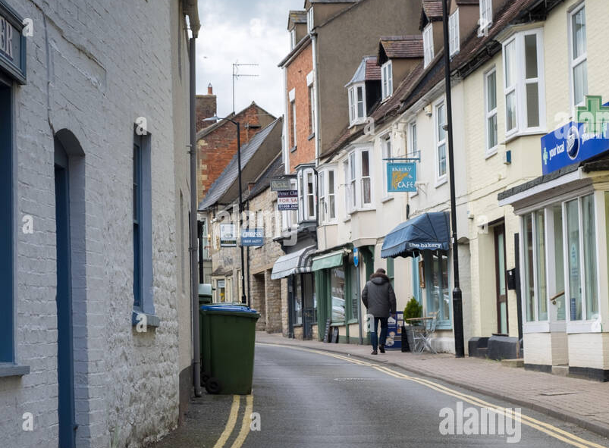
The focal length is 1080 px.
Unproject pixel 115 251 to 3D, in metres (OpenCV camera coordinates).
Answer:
(-1.81, 0.26, 10.27)

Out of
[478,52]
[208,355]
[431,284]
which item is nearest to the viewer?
[208,355]

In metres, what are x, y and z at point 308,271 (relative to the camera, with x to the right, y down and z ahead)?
(0.14, 1.82, 41.01)

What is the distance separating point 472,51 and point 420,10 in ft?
52.2

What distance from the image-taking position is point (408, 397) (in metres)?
16.1

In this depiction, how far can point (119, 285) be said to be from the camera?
33.9ft

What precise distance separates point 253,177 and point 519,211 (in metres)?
37.1

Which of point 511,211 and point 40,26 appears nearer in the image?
point 40,26

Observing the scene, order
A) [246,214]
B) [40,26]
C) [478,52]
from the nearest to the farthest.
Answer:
[40,26] < [478,52] < [246,214]

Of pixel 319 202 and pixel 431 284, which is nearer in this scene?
pixel 431 284

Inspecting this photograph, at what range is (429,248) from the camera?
2627cm

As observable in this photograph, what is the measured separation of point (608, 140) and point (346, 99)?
2311cm

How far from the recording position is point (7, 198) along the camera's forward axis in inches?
290

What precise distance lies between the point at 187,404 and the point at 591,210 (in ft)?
25.3

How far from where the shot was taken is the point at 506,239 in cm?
2238

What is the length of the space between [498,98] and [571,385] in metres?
8.01

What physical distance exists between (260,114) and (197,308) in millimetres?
49968

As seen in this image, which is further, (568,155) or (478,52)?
(478,52)

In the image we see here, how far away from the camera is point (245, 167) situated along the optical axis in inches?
2249

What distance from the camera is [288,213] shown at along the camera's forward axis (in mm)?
43774

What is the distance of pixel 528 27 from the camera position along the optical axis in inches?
830

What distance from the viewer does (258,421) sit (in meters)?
13.3

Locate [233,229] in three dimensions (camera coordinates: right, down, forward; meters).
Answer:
(-3.58, 0.27, 53.95)
